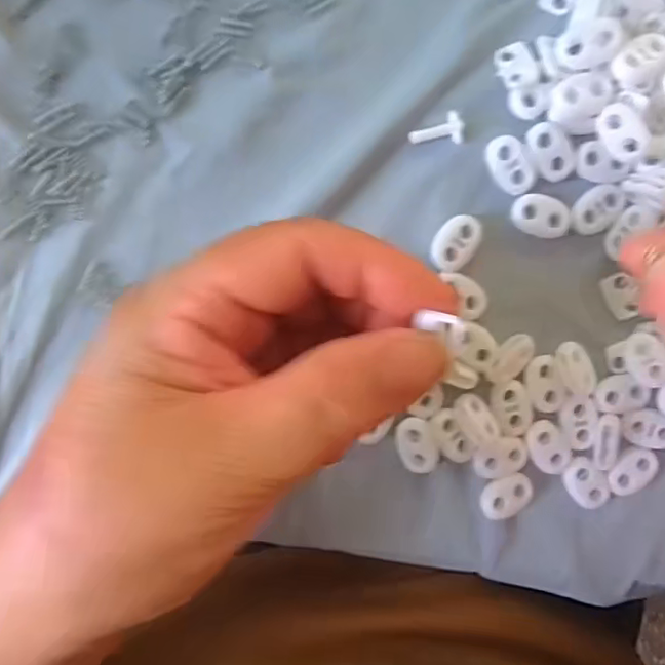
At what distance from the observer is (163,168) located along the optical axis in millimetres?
213

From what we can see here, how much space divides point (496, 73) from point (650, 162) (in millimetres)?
66

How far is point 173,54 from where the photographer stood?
0.206 metres

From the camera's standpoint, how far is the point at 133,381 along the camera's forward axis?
0.435 ft

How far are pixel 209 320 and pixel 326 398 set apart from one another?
31 millimetres

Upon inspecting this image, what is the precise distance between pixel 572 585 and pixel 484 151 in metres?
0.180

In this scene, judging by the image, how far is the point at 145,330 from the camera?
133 mm

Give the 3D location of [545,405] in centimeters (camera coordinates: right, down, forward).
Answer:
(8.4, 2.8, 22.2)

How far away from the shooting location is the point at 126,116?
21.0 cm

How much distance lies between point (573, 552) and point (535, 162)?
0.157 m

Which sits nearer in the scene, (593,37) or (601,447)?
(593,37)

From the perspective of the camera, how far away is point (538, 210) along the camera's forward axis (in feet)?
0.699

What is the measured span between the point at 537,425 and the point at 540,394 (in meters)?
0.013

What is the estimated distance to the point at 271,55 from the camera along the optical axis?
0.679 ft

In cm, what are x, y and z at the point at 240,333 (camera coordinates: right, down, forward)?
(-2.1, 0.0, 13.9)

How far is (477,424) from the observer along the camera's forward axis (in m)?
0.217

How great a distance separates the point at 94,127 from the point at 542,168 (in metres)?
0.160

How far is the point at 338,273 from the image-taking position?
138 mm

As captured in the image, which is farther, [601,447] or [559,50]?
[601,447]

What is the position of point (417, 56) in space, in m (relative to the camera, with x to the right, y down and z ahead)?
(0.031, -0.100, 0.208)
